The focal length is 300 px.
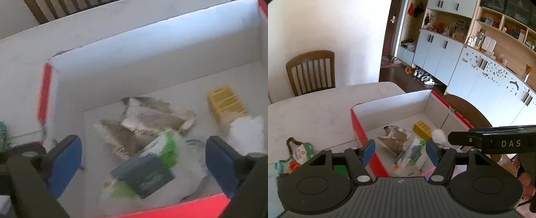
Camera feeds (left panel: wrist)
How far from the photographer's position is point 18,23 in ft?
4.556

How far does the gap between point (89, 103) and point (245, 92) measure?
0.724 ft

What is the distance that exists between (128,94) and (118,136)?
3.45 inches

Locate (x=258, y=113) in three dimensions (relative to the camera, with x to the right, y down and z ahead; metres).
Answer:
(0.157, 0.008, 0.352)

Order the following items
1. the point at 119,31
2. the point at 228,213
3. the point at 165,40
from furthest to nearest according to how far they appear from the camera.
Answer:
the point at 119,31, the point at 165,40, the point at 228,213

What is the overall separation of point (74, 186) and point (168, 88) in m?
0.190

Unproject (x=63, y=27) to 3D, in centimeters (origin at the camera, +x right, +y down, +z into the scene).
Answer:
(-15.6, -17.4, 61.9)

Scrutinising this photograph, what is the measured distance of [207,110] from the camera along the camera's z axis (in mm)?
382

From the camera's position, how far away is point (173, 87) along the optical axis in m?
0.422

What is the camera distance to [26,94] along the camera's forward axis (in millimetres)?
525

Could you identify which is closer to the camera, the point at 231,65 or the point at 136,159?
the point at 136,159

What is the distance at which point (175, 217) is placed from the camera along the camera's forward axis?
0.751ft

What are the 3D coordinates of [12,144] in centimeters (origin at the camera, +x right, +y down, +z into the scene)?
(-19.6, 6.2, 45.2)

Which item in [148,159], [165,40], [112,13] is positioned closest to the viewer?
[148,159]

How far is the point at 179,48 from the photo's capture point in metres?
0.375

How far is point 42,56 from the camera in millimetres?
578

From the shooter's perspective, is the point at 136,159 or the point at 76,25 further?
the point at 76,25

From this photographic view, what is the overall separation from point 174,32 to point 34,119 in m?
0.274

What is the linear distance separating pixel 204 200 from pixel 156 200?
9.2 cm

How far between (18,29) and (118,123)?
1281 mm

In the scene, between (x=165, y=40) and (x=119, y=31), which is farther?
(x=119, y=31)

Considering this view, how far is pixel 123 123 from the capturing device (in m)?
0.356

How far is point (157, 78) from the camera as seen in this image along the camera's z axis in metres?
0.409
